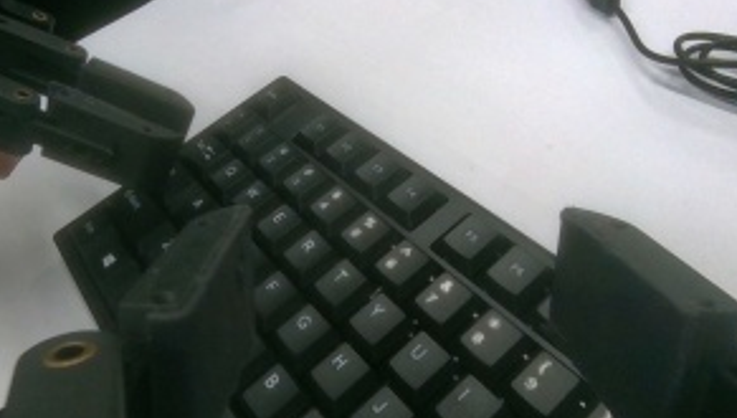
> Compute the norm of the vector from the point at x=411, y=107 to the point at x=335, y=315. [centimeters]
Roughly 12.4 cm
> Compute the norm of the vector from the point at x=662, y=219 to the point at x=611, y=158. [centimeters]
Roughly 3.4 cm
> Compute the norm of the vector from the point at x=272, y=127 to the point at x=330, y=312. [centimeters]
Roughly 10.2 cm
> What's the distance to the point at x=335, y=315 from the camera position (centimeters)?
Roughly 17.6 cm
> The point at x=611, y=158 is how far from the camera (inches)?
Roughly 8.7 in
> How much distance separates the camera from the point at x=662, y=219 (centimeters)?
Roughly 19.8 cm
